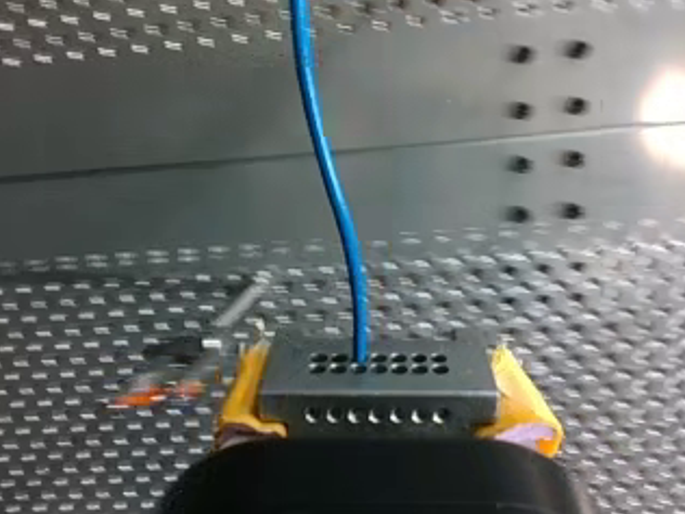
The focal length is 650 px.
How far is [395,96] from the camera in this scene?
1.249 ft

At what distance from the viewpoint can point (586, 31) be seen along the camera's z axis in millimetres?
361

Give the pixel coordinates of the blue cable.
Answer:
[326,150]

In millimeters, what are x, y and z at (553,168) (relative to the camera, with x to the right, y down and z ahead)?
(123, -52, 379)

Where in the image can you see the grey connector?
(380, 374)

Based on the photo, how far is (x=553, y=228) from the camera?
386 mm

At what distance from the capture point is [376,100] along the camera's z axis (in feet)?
1.25

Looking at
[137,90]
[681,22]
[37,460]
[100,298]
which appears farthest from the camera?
[37,460]

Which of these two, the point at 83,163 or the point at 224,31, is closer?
the point at 224,31

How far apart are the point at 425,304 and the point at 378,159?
0.10 m

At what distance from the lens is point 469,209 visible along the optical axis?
390 mm

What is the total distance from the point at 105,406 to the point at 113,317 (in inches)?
2.53

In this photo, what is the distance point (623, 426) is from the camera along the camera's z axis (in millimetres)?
409

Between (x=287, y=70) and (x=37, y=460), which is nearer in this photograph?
(x=287, y=70)

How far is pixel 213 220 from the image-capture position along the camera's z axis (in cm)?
40.9

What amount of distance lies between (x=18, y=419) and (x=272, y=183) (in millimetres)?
244

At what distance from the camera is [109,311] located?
431 millimetres

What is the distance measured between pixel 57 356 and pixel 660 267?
0.39 metres

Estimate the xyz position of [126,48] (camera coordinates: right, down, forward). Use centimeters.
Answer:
(-12.6, -12.2, 39.3)
